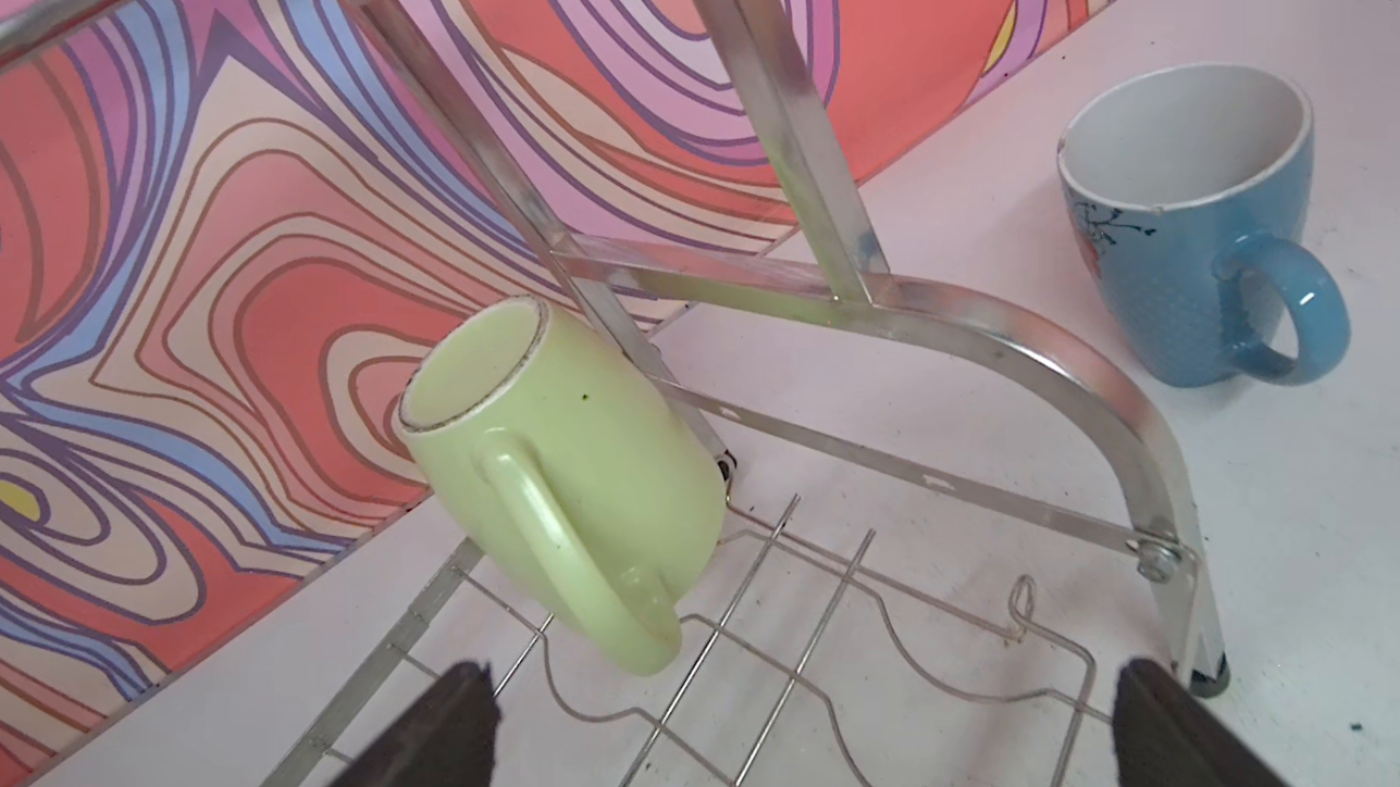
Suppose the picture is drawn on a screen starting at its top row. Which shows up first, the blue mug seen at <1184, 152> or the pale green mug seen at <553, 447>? The blue mug
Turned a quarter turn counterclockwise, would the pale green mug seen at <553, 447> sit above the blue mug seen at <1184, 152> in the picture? No
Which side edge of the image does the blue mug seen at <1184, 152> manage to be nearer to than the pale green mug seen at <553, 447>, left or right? Right
